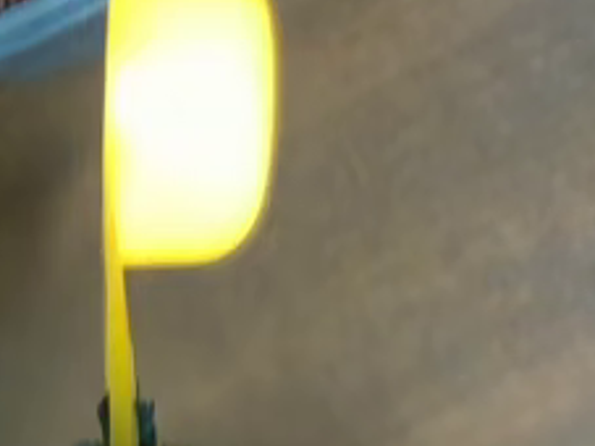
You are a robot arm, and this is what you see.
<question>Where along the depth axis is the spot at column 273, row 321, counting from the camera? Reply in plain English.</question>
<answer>The range from the camera to the spot at column 273, row 321 is 35.9cm.</answer>
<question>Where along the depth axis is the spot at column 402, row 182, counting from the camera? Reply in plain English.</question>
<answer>The range from the camera to the spot at column 402, row 182 is 35.8cm.</answer>
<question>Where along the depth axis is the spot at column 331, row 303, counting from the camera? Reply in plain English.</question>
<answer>The range from the camera to the spot at column 331, row 303 is 35.5cm.</answer>
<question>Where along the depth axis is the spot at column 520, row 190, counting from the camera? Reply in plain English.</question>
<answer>The range from the camera to the spot at column 520, row 190 is 34.7cm.</answer>
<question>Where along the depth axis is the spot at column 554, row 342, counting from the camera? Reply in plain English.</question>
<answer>The range from the camera to the spot at column 554, row 342 is 33.4cm.</answer>
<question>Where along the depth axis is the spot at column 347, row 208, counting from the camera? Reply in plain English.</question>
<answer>The range from the camera to the spot at column 347, row 208 is 36.1cm.</answer>
